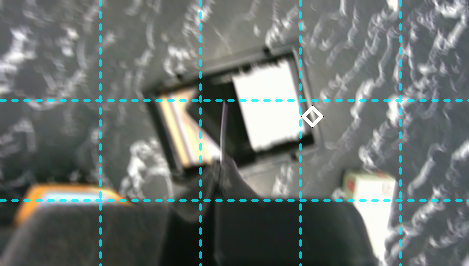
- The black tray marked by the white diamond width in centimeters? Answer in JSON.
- {"result_cm": 11.9}
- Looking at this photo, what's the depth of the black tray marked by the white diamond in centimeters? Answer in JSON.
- {"result_cm": 25.2}
